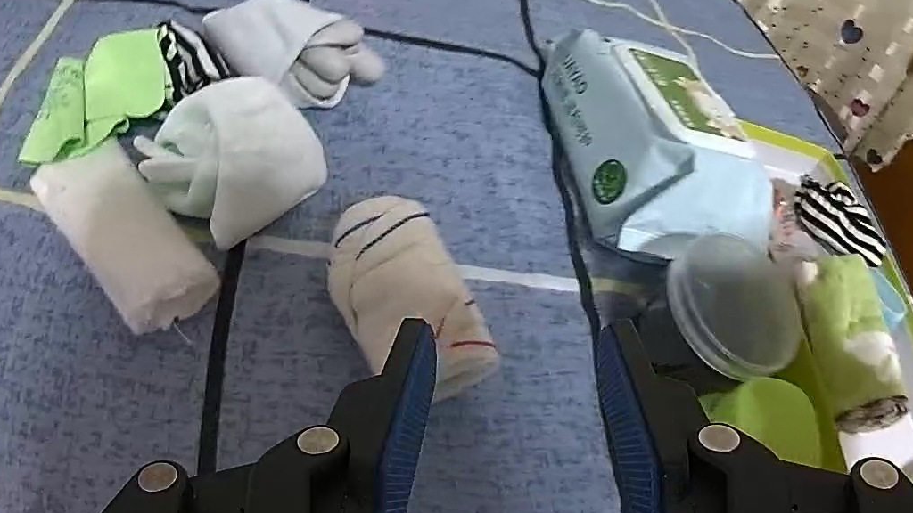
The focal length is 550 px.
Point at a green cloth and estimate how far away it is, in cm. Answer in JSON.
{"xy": [92, 98], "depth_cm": 19.6}
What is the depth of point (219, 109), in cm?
19.0
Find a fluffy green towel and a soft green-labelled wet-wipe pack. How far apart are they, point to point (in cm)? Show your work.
Fluffy green towel: at (854, 352), depth ≈ 25.8 cm
Soft green-labelled wet-wipe pack: at (666, 171), depth ≈ 26.0 cm
Offset in the image plane ≈ 15.6 cm
Depth offset = 26.0 − 25.8 = 0.2 cm
Distance = √(offset in the image plane² + depth offset²) = √(15.6² + 0.2²) = 15.6 cm
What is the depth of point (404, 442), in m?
0.087
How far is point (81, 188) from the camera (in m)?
0.176
